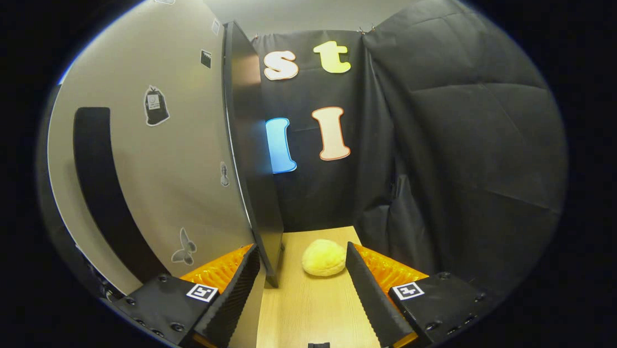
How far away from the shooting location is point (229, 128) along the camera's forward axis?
1.094 ft

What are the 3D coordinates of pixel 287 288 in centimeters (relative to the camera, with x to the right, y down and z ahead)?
(-6.3, 41.8, 45.9)

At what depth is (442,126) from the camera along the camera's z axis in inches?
19.87

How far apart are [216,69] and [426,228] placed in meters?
0.994

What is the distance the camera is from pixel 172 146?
0.521ft

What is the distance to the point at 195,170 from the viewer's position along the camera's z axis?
0.208m

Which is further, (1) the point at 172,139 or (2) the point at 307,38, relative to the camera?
(2) the point at 307,38

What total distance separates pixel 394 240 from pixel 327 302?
593 millimetres

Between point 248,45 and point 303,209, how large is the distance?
0.899m

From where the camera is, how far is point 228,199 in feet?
0.972

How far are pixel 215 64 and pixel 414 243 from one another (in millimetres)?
1053

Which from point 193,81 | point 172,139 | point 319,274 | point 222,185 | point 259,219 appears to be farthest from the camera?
point 319,274

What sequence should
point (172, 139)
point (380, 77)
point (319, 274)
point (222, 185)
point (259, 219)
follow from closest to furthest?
point (172, 139) → point (222, 185) → point (259, 219) → point (319, 274) → point (380, 77)

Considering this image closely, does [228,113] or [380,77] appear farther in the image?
[380,77]

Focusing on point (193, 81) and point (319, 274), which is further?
point (319, 274)

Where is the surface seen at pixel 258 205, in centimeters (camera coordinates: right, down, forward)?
(-12.4, 9.1, 42.8)

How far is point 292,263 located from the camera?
23.52 inches

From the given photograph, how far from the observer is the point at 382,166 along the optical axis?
0.886 m

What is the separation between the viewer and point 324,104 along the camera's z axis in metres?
0.877

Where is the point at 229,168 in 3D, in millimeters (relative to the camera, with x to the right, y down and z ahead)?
(-154, -12, 322)

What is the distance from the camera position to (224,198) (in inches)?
11.21

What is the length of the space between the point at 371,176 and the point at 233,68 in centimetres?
84.3

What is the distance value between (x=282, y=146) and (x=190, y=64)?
2.205ft
